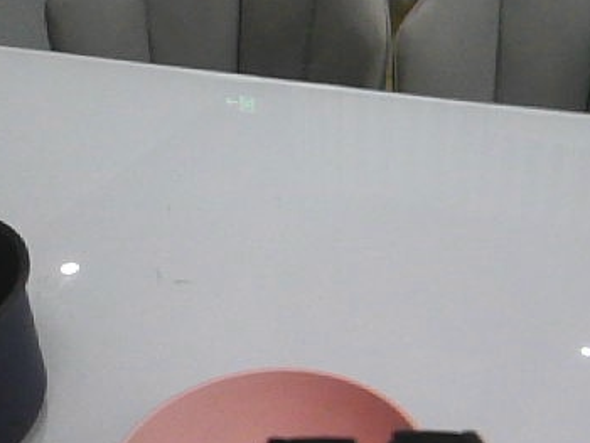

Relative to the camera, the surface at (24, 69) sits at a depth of 95.6 cm.
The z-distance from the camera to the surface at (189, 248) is 60.3 cm.
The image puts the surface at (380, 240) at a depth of 60.4 cm.
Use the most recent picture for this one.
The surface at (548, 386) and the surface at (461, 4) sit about 66.4 cm from each other.
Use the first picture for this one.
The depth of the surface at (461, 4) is 101.0 cm.
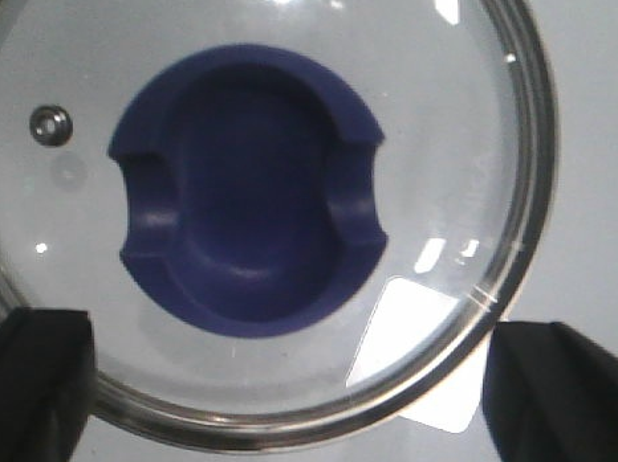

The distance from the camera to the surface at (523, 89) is 19.0 cm.
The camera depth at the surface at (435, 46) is 18.4 cm.
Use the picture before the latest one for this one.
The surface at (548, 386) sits 45.3 cm from the camera.
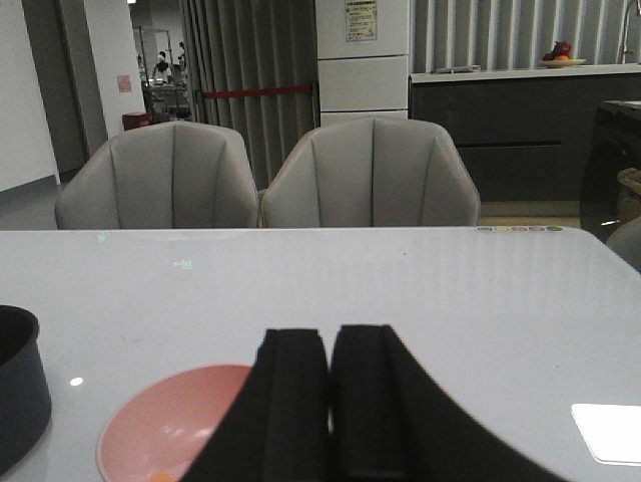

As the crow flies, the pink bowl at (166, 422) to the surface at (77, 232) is 70.3 cm.
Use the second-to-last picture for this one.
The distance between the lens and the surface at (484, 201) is 19.6 cm.
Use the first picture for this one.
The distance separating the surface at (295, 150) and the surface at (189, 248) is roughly 18.2 cm.
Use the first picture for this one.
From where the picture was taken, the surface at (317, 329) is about 51.0 cm away.
